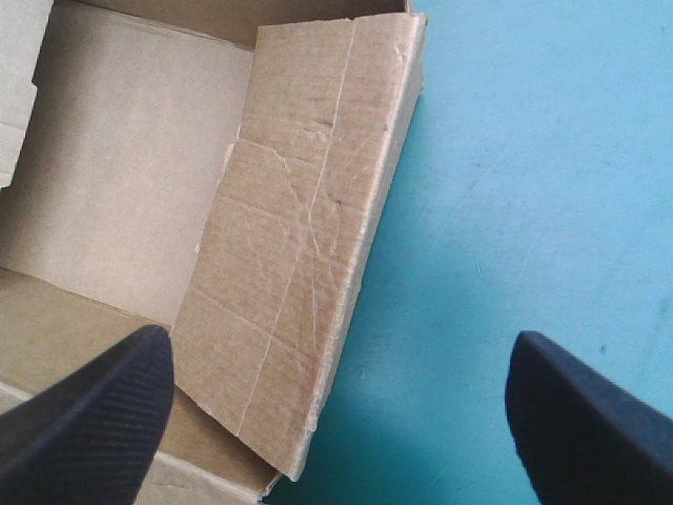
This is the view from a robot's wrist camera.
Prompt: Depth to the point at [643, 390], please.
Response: 271 mm

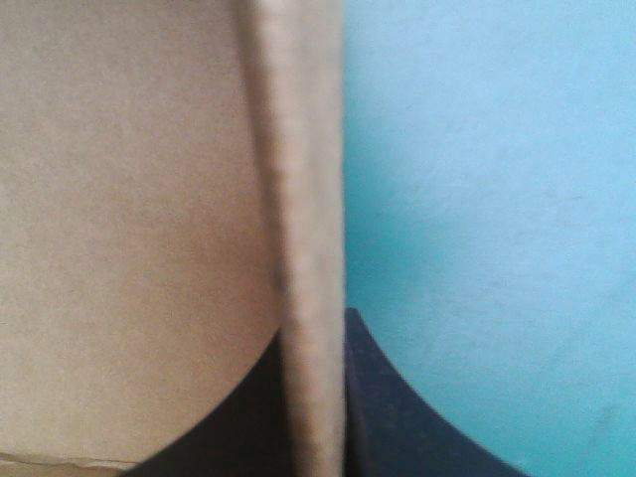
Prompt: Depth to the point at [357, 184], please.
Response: 183 mm

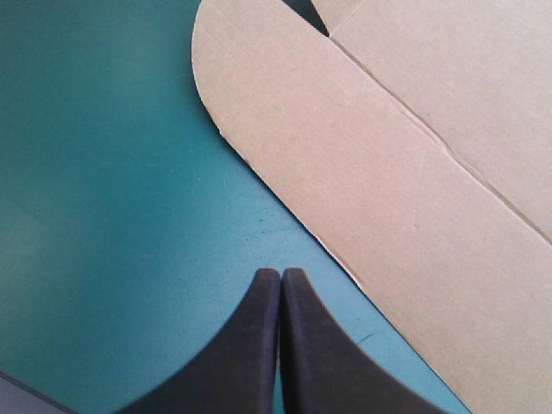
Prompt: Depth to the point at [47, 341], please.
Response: 248 mm

